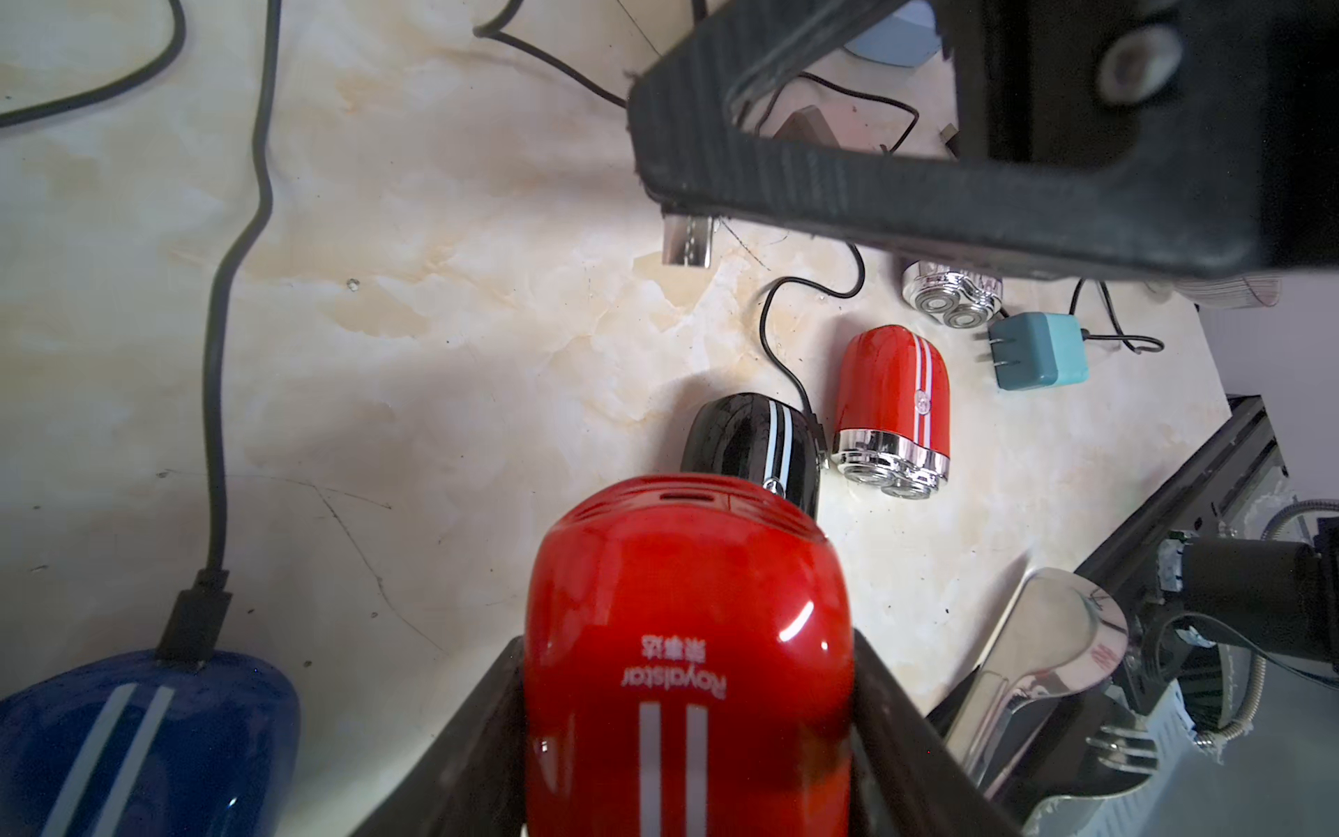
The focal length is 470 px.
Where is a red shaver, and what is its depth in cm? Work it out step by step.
Pixel: (890, 446)
Edge pixels: (887, 493), (901, 327)
Apparent size = √((901 − 887)² + (493 − 327)²) = 167 px
Physical size ≈ 7.1 cm
Depth = focal length × physical size / apparent size = 470 × 7.1 / 167 = 20.0 cm
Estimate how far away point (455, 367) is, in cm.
15.6
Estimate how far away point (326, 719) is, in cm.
12.7
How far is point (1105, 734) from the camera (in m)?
0.25
